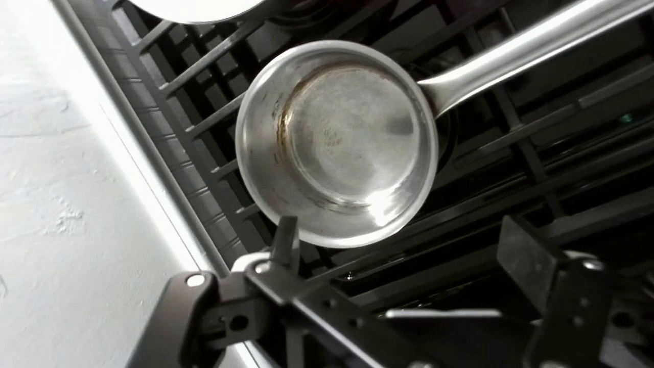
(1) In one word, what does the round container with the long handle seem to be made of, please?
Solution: Metal
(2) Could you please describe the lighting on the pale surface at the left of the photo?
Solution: Very bright, nearly washed out
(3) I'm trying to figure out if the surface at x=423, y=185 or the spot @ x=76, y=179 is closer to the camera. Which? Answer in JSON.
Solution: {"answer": "surface at x=423, y=185"}
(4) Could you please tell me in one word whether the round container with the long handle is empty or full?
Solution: Empty
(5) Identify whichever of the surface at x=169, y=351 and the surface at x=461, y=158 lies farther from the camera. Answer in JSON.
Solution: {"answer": "surface at x=461, y=158"}
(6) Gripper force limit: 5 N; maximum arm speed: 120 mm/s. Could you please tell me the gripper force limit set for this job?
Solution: 5 N
